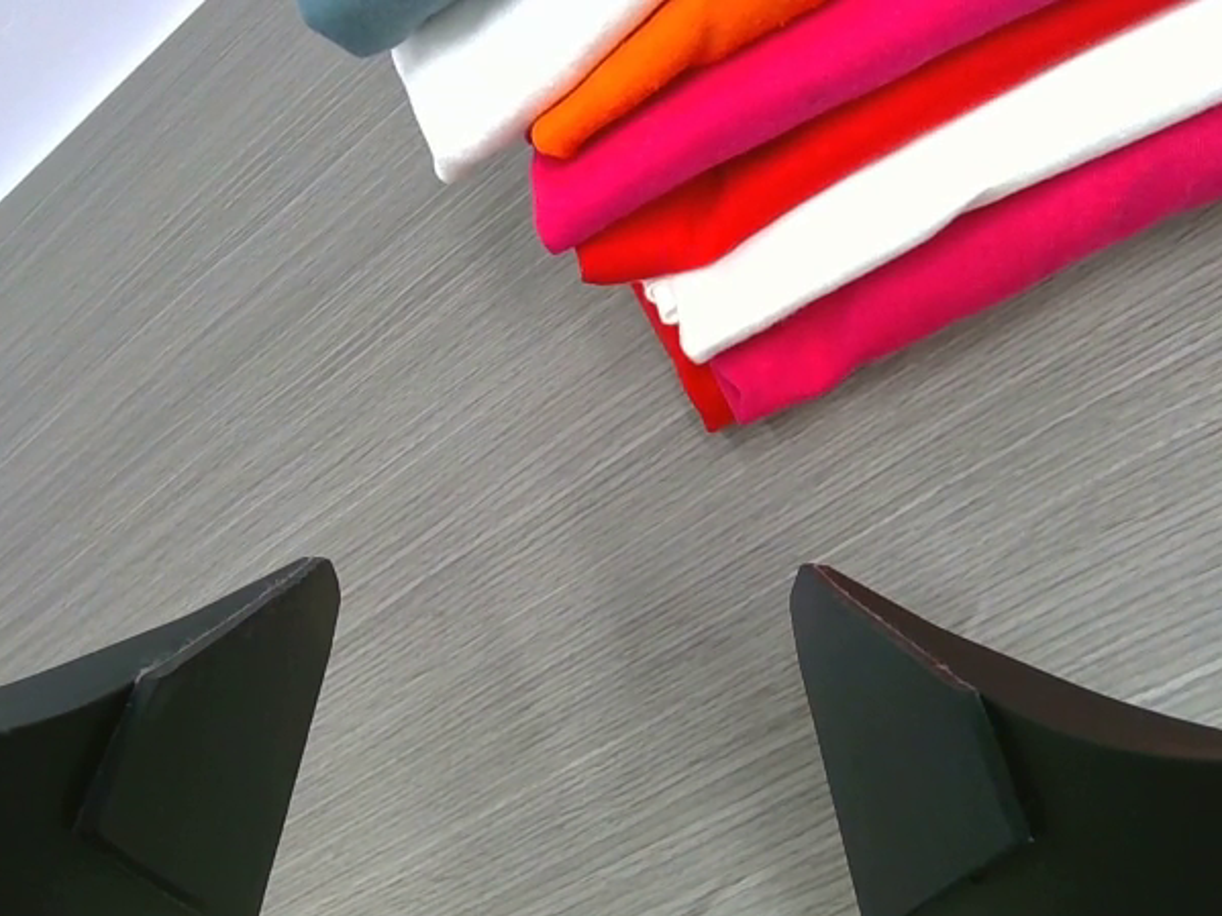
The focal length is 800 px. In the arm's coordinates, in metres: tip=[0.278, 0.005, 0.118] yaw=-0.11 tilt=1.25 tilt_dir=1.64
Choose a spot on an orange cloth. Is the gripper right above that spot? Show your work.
Orange cloth: pixel (684, 35)
Spot straight below the gripper: (727, 651)
Error right in the image ≈ 0.033 m, after correcting for the viewing angle (in raw pixels, the point is left of the landing spot)
Error up in the image ≈ 0.110 m
Image right, in the arm's axes = (cos(yaw), sin(yaw)) = (cos(-0.11), sin(-0.11)) = (0.994, -0.110)
Image up, in the arm's axes = (-sin(yaw), cos(yaw)) = (0.110, 0.994)
Move = error right × image right + error up × image up = 0.033 × (0.994, -0.110) + 0.110 × (0.110, 0.994) = (0.045, 0.106) m
Goal = tip + move = (0.278, 0.005) + (0.045, 0.106) = (0.323, 0.111) m
Distance to move = √(0.045² + 0.106²) = 0.115 m
Lined up (within 0.02 m)? 0.115 ≥ 0.02, so no
